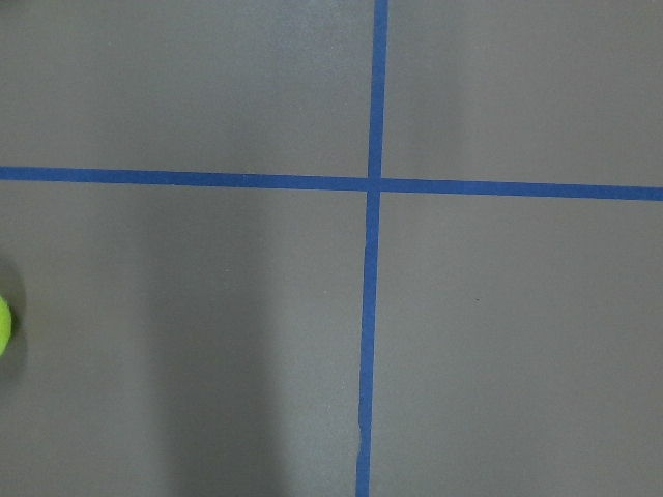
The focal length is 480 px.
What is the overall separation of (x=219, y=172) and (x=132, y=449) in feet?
0.723

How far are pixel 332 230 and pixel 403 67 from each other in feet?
0.431

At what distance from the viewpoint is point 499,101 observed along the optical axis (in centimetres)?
35.6

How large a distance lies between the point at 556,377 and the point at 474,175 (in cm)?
16.7

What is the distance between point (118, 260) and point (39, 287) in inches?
2.45

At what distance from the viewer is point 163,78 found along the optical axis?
0.351 m

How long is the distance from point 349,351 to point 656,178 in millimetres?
266

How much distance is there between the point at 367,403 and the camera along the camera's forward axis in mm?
364

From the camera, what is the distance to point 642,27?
1.166ft

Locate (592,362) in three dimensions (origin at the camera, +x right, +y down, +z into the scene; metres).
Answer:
(0.199, 0.089, 0.365)

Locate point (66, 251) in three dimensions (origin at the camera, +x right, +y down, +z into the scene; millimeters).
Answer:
(-197, 3, 355)

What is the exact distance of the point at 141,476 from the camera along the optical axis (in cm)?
36.3

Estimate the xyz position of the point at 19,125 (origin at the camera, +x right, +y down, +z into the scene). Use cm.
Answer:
(-23.0, -8.9, 35.0)

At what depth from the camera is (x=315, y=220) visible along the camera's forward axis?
0.357m

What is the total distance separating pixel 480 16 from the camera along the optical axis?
353mm

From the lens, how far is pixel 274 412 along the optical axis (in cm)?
36.3

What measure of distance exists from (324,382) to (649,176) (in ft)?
0.954

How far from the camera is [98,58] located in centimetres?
35.0
